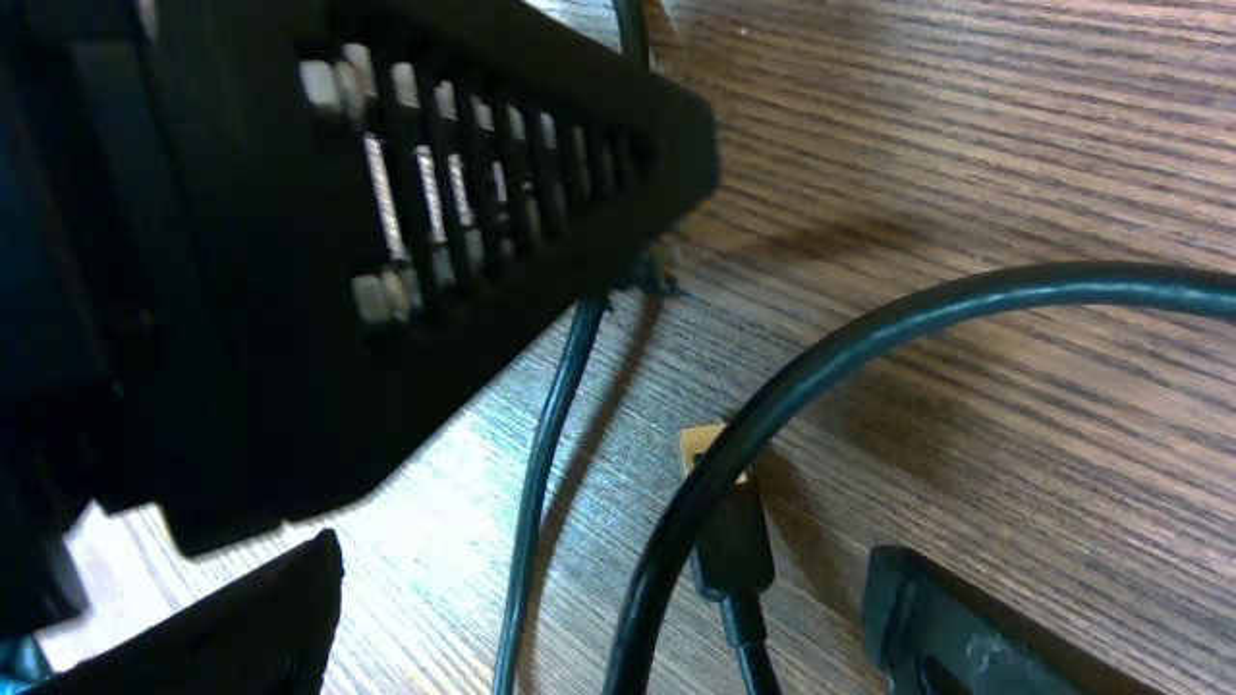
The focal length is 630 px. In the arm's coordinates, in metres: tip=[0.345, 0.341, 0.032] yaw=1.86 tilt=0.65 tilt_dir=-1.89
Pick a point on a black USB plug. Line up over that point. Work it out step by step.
Black USB plug: pixel (730, 556)
Spot straight below the gripper: (683, 525)
Gap right in the image ~ 0.008 m
Gap up in the image ~ -0.004 m
Image right, in the arm's axes = (cos(yaw), sin(yaw)) = (cos(1.86), sin(1.86)) = (-0.285, 0.958)
Image up, in the arm's axes = (-sin(yaw), cos(yaw)) = (-0.958, -0.285)
Move = gap right * image right + gap up * image up = 0.008 * (-0.285, 0.958) + (-0.004) * (-0.958, -0.285) = (0.002, 0.009) m
Target = tip + move = (0.345, 0.341) + (0.002, 0.009) = (0.347, 0.350) m
Distance to move = sqrt(0.002**2 + 0.009**2) = 0.009 m
Already lined up (within 0.02 m)? 0.009 < 0.02, so yes
